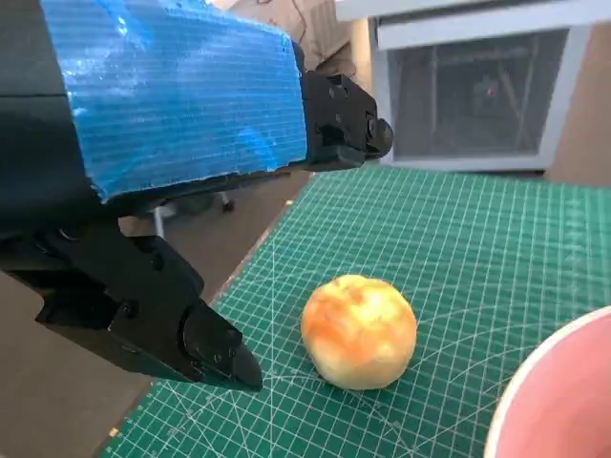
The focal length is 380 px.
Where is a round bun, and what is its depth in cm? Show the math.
Position in the image: (361, 331)
Endpoints: (301, 332), (416, 332)
Size in the image = 416 - 301 = 115 px
Actual size: about 7.5 cm
Distance = focal length * actual size / size in the image = 380 * 7.5 / 115 = 24.8 cm
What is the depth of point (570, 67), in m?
1.142
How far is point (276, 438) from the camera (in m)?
0.232
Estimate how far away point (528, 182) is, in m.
0.365
